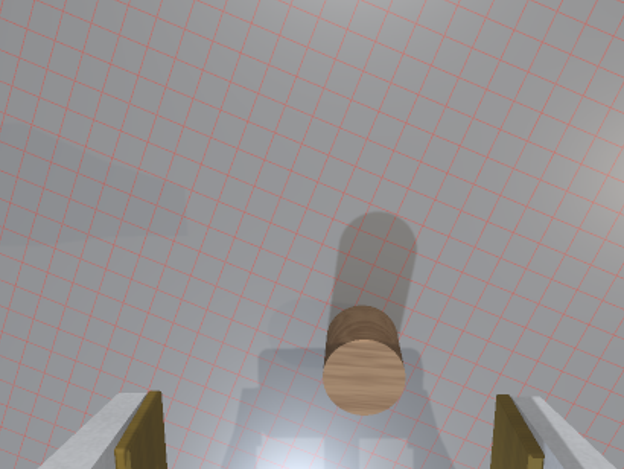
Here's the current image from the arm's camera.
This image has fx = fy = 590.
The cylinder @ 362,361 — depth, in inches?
8.6
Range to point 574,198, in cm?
23.9
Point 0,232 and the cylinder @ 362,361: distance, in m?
0.166
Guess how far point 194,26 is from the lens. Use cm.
23.3
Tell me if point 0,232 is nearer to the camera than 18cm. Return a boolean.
false
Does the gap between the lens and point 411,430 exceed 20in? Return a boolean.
false
